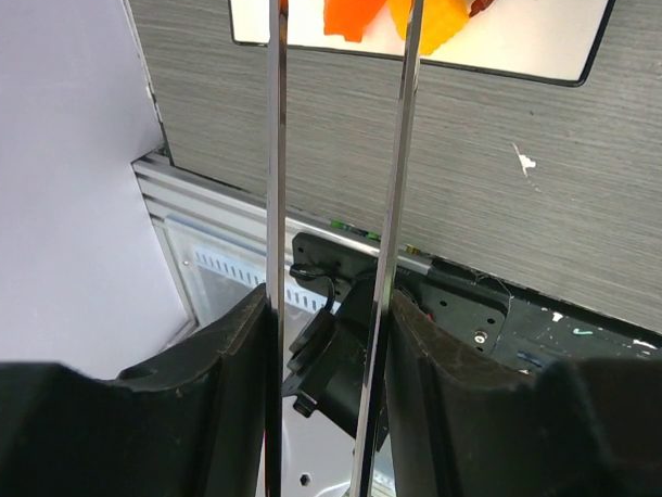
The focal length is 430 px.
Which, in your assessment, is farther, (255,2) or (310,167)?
(310,167)

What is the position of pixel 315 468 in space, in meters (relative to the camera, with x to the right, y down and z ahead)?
(-0.009, 0.129, 0.249)

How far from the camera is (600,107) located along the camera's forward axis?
0.22 metres

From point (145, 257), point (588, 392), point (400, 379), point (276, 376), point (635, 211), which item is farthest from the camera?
point (145, 257)

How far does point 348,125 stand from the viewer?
30.6 centimetres

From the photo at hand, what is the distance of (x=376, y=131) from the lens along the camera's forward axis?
29.8 centimetres

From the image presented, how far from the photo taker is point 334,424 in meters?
0.26

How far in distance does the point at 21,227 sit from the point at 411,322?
41.5 centimetres

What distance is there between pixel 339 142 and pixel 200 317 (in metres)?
0.41

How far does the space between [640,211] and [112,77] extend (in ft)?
1.49

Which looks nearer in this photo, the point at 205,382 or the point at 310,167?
the point at 205,382

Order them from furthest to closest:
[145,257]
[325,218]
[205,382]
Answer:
[145,257], [325,218], [205,382]

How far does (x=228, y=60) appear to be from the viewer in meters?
0.32

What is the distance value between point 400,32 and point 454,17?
25 millimetres

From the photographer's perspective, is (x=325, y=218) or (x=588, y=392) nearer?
(x=588, y=392)

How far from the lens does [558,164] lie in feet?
0.82

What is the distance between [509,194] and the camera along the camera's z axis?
0.915ft

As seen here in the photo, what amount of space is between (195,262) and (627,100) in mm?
462

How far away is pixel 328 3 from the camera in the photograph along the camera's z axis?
0.22m

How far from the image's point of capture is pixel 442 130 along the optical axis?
10.79 inches

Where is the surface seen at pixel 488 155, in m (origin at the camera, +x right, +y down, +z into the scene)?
(0.101, -0.059, 0.269)

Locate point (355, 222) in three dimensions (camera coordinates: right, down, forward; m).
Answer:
(0.021, -0.022, 0.365)

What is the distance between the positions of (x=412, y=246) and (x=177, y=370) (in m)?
0.30
